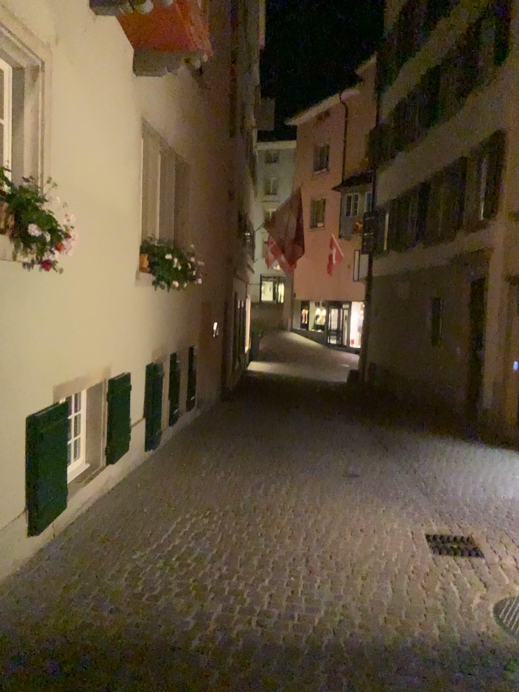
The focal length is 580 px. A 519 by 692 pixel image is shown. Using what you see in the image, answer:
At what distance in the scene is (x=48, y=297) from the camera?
4.04m

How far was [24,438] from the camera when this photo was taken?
146 inches

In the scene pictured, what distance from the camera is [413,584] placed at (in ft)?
12.6

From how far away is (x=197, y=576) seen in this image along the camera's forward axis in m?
3.74

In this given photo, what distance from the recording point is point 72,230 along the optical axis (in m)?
4.49

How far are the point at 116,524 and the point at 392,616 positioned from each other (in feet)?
7.35

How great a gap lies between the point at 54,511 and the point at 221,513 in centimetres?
141

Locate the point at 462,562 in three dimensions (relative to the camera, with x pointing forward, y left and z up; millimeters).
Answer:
(4273, -1504, -1652)

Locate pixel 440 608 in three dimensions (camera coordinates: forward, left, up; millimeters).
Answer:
(3543, -1115, -1651)

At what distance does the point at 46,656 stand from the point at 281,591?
1.42 metres

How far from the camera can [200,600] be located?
342 cm

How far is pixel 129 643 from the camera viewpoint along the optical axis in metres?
2.93

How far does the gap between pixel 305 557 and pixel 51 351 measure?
92.4 inches

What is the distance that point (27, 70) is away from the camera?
381 cm

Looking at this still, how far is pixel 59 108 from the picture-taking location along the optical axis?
402cm

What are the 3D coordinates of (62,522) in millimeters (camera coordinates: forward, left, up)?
(4449, 1508, -1409)
